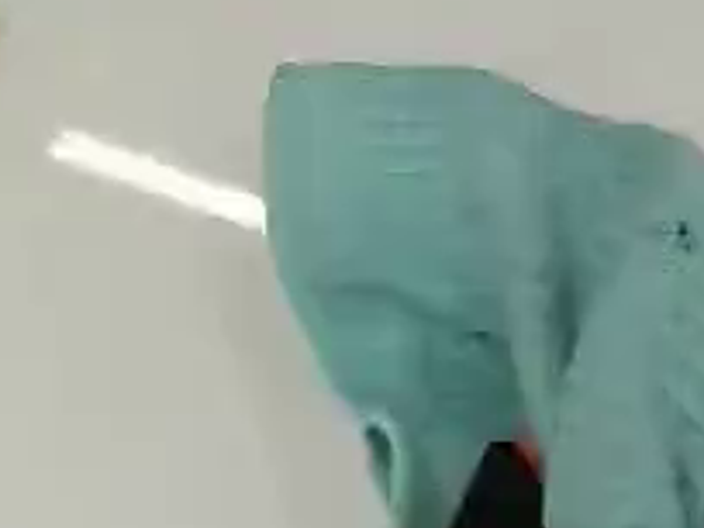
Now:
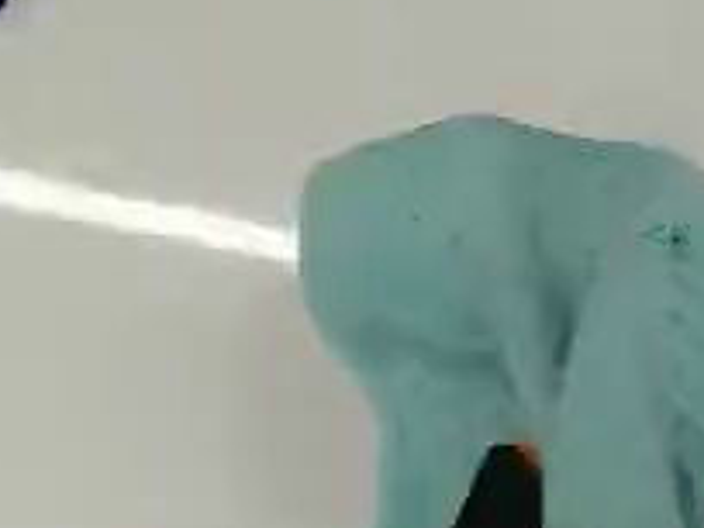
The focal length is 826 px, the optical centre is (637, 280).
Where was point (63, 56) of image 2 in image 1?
out of view
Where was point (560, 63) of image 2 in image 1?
out of view
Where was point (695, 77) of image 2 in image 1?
out of view
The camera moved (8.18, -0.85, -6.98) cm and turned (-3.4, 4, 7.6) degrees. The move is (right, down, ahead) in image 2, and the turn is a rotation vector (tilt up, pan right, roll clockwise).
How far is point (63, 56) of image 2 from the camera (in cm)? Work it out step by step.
Match in image 1: out of view, so can't triangulate
Depth ~ 35.1 cm
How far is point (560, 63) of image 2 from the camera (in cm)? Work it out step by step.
Match in image 1: out of view, so can't triangulate
Depth ~ 34.9 cm
